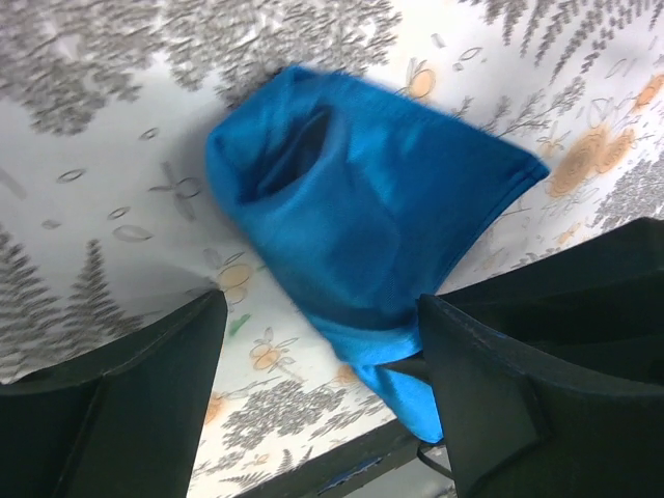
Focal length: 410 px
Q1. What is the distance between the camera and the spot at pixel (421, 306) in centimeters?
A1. 14.6 cm.

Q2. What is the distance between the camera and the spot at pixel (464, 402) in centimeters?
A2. 10.2 cm.

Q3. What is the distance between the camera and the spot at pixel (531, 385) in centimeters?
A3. 7.0 cm.

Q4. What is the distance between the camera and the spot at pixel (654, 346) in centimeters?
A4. 12.6 cm.

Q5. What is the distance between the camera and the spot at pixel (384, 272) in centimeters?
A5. 15.3 cm.

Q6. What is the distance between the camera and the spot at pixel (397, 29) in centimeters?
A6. 12.2 cm.

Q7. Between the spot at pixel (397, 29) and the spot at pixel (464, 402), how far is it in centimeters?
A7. 10.8 cm.

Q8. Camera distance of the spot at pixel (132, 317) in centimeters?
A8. 13.6 cm.

